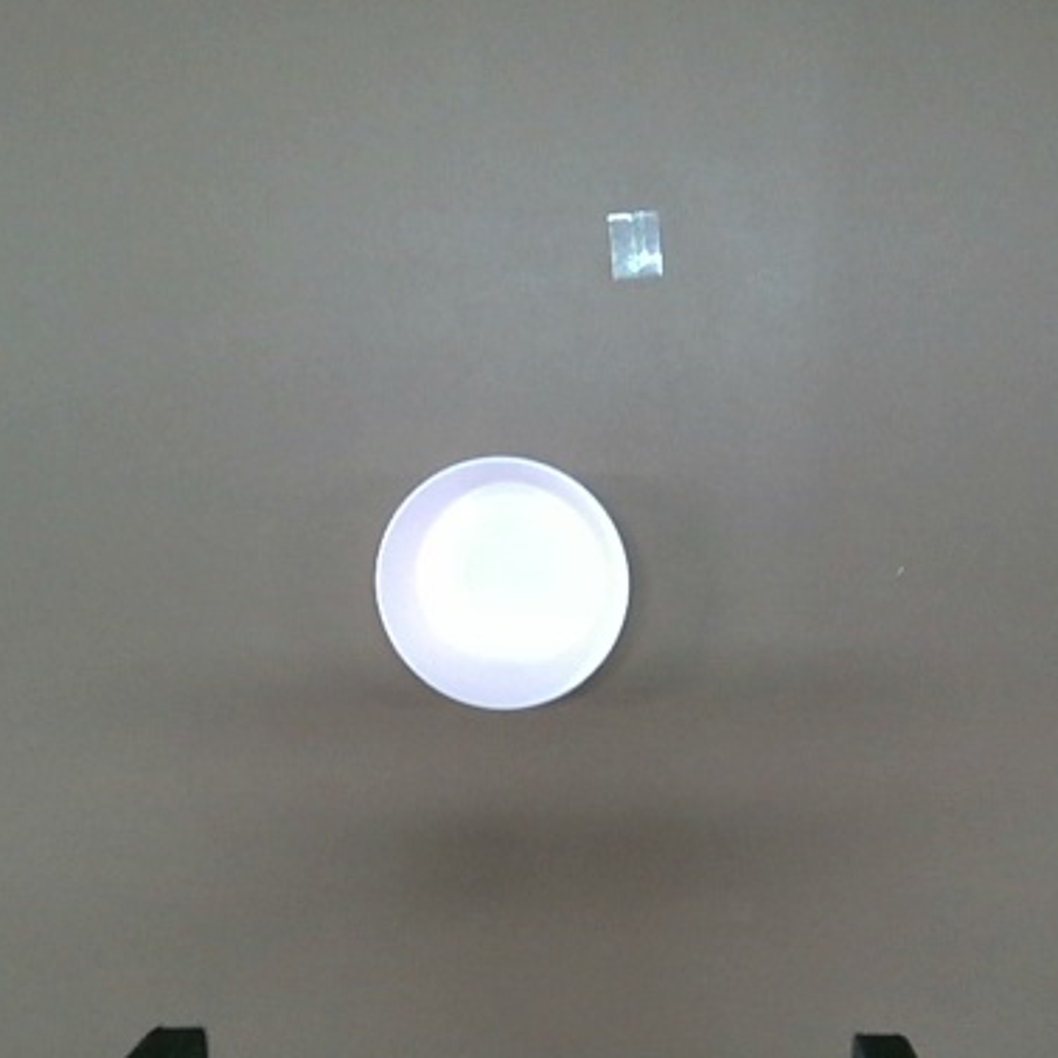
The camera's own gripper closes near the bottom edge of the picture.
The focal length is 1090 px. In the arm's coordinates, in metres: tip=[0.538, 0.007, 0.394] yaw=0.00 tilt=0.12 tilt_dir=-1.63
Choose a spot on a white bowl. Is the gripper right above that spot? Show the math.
White bowl: pixel (503, 587)
Spot straight below the gripper: (589, 603)
Error right in the image ≈ -0.043 m
Error up in the image ≈ 0.009 m
Image right, in the arm's axes = (cos(yaw), sin(yaw)) = (cos(0.00), sin(0.00)) = (1.000, 0.000)
Image up, in the arm's axes = (-sin(yaw), cos(yaw)) = (0.000, 1.000)
Move = error right × image right + error up × image up = -0.043 × (1.000, 0.000) + 0.009 × (0.000, 1.000) = (-0.043, 0.009) m
Goal = tip + move = (0.538, 0.007) + (-0.043, 0.009) = (0.495, 0.016) m
Length of the move = √((-0.043)² + 0.009²) = 0.044 m
Lined up (within 0.02 m)? 0.044 ≥ 0.02, so no
